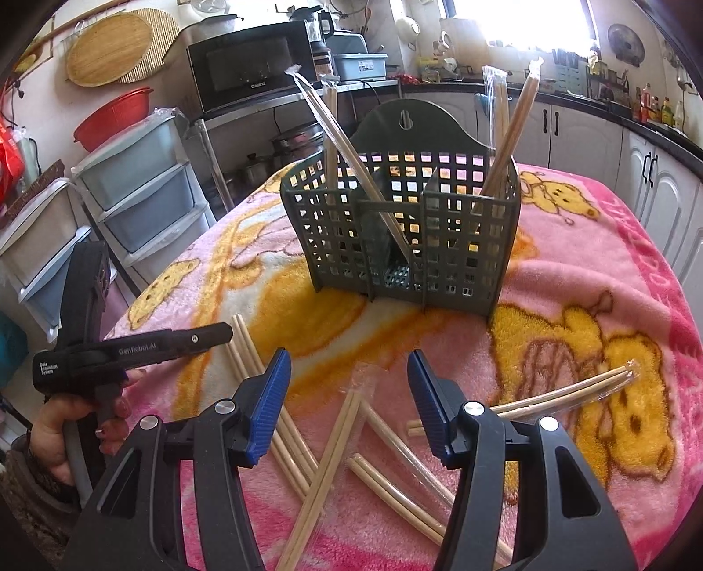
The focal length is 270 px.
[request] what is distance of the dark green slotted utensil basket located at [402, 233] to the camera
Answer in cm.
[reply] ~19 centimetres
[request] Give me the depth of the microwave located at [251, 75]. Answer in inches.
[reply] ~23 inches
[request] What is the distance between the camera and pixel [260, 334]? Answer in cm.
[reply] ~24 centimetres
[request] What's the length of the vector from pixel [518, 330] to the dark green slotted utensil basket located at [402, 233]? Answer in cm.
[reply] ~12 centimetres
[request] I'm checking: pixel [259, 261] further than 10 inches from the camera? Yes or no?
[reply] yes
